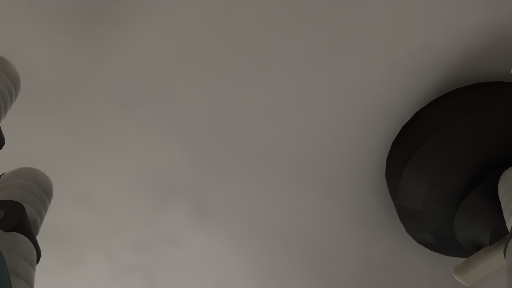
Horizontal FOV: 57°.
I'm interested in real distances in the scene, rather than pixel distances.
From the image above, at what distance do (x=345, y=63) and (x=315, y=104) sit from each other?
1.9 centimetres

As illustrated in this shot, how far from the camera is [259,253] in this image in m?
0.213

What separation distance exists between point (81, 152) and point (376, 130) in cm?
11.6

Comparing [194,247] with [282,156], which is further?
[194,247]

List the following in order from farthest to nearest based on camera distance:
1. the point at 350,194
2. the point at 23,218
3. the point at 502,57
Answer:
the point at 350,194, the point at 502,57, the point at 23,218

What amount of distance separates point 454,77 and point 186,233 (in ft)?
0.414

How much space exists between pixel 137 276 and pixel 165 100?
0.095 m

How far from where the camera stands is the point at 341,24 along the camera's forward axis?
0.157 meters

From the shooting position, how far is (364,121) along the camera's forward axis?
17.7 cm

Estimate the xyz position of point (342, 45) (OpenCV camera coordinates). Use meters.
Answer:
(0.030, -0.034, 0.161)

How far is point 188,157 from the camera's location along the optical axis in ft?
0.610

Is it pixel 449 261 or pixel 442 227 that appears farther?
pixel 449 261

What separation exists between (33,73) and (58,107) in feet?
0.049

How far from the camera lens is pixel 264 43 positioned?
0.161 m

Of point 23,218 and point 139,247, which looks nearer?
point 23,218

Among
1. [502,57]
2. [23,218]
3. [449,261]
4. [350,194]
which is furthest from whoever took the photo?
[449,261]

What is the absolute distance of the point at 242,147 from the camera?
0.601ft

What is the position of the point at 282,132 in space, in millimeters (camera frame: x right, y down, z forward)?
(10, -4, 180)

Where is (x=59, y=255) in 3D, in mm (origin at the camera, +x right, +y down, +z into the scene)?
(-90, 51, 215)

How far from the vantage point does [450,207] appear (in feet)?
0.539

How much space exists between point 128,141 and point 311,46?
7.9cm

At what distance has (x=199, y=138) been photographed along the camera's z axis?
0.181m

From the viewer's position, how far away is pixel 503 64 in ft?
0.540
